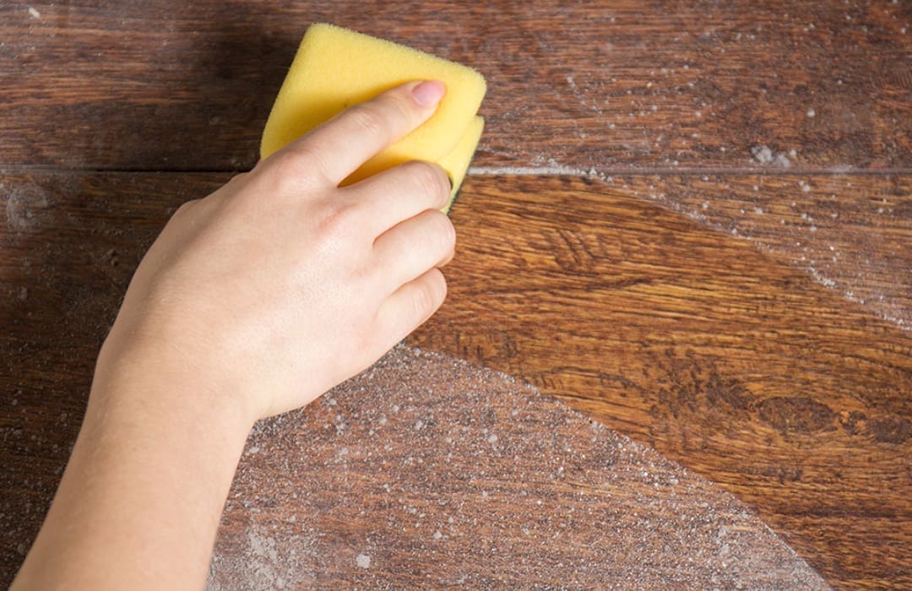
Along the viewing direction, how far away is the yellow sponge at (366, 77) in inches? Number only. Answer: 16.6
